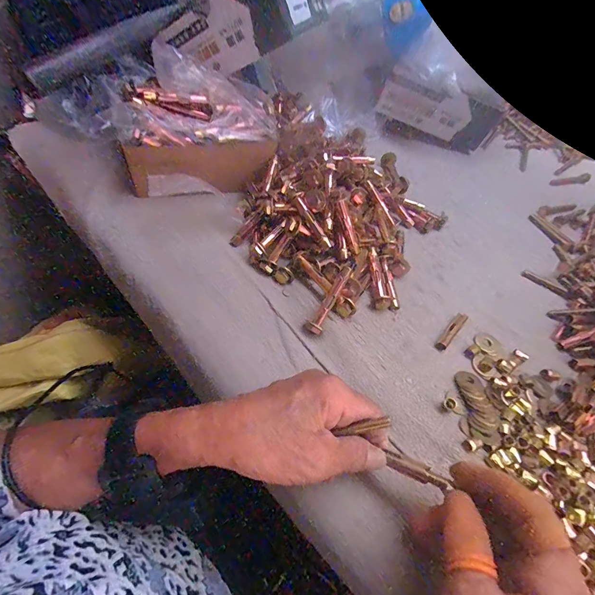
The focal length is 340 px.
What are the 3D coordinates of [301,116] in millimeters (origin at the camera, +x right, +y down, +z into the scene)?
(5, -219, 407)

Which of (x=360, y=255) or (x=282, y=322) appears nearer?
(x=282, y=322)

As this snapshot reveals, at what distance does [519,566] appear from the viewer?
0.501 ft

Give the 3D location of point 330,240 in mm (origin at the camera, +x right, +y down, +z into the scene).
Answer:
(32, -55, 326)

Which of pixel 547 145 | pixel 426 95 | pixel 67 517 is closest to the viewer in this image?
pixel 67 517

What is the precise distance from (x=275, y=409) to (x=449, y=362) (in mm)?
184

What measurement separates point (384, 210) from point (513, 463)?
25.7 centimetres

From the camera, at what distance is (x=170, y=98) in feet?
1.037

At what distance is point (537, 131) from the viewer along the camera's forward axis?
537 mm

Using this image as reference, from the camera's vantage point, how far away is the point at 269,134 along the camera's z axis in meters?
0.352

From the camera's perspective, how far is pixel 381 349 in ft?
0.978

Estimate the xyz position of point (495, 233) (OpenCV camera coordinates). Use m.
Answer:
(0.240, -0.077, 0.408)

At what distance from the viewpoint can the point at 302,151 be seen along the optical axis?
369 mm

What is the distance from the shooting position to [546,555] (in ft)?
0.491

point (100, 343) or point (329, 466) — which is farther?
point (100, 343)

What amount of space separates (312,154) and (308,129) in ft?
0.166

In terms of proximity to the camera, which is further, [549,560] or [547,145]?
[547,145]

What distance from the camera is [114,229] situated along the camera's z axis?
1.088ft

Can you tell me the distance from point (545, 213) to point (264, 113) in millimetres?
373

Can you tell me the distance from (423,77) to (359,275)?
0.936ft

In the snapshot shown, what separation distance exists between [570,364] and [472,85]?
0.353 metres

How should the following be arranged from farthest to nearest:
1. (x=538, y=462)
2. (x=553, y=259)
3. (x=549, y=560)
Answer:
(x=553, y=259), (x=538, y=462), (x=549, y=560)

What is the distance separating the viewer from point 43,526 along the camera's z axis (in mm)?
205
